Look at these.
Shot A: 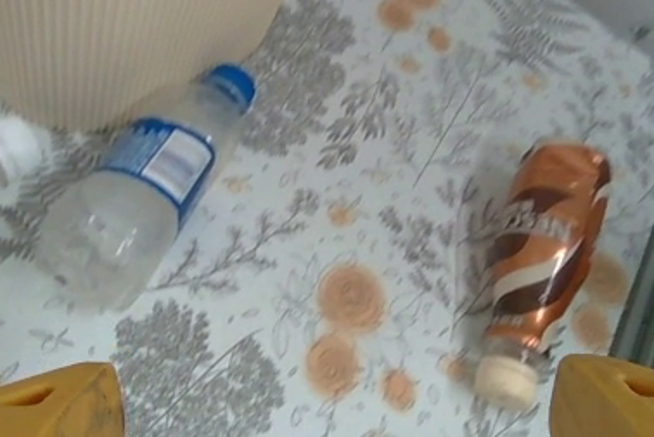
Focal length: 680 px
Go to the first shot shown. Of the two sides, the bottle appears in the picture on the left.
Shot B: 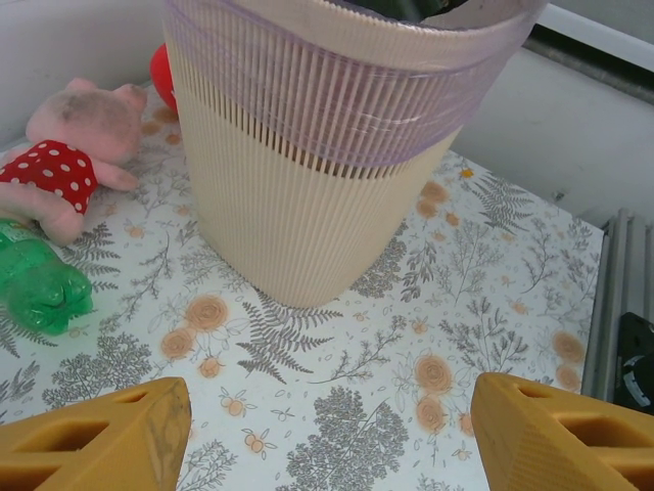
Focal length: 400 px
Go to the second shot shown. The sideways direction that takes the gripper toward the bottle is left.
